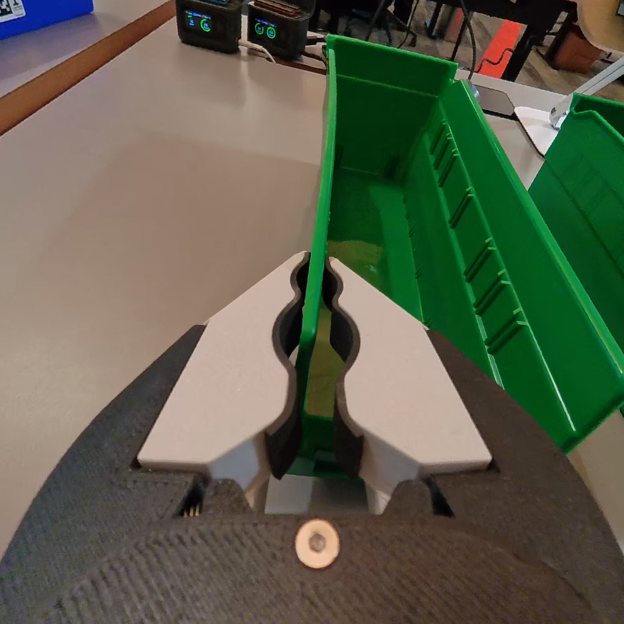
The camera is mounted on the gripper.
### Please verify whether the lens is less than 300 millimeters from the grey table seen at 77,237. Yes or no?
Yes

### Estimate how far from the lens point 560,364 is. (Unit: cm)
Close to 13.0 centimeters.

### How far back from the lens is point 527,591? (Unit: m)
Point 527,591 sits about 0.047 meters away.

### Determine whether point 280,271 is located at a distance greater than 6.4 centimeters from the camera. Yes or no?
Yes

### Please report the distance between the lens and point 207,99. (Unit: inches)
15.2 inches or so.

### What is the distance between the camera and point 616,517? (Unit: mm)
Roughly 185 millimeters from the viewpoint.

